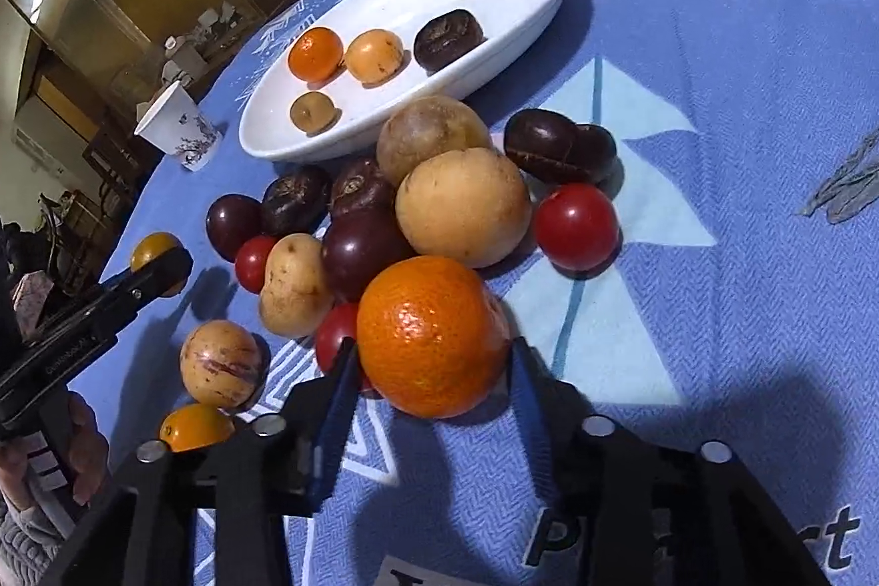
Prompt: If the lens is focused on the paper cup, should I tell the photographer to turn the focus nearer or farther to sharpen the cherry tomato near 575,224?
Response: nearer

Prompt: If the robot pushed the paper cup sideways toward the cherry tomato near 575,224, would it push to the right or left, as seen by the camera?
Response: right

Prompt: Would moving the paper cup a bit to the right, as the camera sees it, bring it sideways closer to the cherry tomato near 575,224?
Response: yes

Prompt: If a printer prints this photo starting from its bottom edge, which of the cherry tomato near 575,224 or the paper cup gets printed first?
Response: the cherry tomato

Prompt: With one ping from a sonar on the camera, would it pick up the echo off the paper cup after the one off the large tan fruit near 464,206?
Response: yes

